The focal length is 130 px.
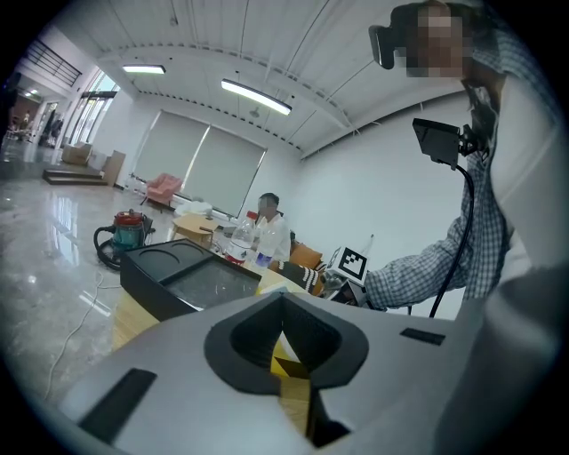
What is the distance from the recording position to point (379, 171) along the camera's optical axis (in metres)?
1.307

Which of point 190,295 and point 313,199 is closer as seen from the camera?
point 190,295

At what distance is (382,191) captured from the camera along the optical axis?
3.976 ft

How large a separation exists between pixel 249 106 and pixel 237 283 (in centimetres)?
351.1

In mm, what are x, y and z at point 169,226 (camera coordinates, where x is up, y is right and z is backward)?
(15, -2160, -2127)

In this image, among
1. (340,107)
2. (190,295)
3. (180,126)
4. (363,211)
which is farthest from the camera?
(180,126)

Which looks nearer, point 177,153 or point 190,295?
point 190,295

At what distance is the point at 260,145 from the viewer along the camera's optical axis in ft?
11.004

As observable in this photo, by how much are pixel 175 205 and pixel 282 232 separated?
10.640 ft

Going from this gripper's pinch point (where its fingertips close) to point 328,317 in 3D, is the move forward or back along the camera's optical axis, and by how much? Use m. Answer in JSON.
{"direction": "back", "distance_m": 0.039}

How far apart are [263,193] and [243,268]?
3.508 meters

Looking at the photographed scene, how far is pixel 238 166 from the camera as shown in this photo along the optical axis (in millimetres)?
3404

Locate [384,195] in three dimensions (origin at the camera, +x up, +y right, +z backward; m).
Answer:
(0.331, 1.054, -1.181)

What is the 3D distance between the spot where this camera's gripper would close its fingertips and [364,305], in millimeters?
207

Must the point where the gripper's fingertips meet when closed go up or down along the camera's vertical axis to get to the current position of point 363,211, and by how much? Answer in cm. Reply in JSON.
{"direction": "up", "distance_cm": 22.4}

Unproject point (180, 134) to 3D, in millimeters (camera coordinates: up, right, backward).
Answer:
(2512, -2757, -2700)

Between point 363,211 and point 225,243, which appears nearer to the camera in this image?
point 363,211

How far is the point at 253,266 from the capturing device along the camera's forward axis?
45.7 cm

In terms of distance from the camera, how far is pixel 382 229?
3.628 feet

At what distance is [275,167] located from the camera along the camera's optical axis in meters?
3.607

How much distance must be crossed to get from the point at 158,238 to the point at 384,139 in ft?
11.308

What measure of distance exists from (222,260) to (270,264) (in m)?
0.994

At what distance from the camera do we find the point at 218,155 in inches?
125.56

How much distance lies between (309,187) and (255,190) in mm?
1557

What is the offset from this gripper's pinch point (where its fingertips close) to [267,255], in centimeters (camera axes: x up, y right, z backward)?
(-4.4, -6.1, -34.1)

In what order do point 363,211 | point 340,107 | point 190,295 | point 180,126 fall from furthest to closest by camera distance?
point 180,126 > point 340,107 > point 363,211 > point 190,295

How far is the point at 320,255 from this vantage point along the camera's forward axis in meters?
1.558
